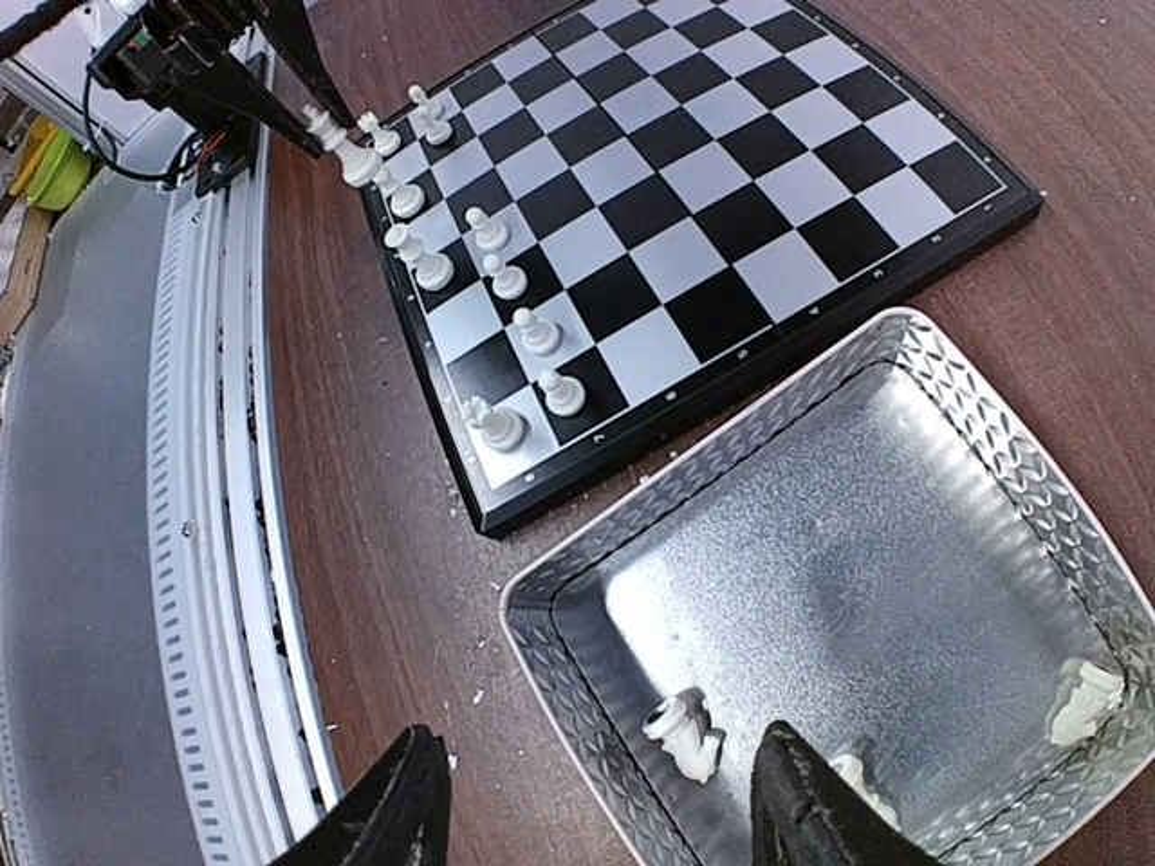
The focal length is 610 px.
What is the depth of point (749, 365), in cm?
22.4
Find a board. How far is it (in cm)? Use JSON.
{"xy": [715, 179], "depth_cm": 25.2}
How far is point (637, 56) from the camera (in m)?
0.292
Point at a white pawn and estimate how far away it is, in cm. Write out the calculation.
Location: (511, 280)
Edge pixels: (484, 269), (524, 291)
Span in the image = √((524 - 484)² + (291 - 269)²) = 46 px
Actual span ≈ 2.0 cm
Distance from the camera = focal length · actual span / span in the image = 610 · 2.0 / 46 = 26.5 cm
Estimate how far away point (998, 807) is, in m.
0.154
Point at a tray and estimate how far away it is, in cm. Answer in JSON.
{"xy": [868, 567], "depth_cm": 19.9}
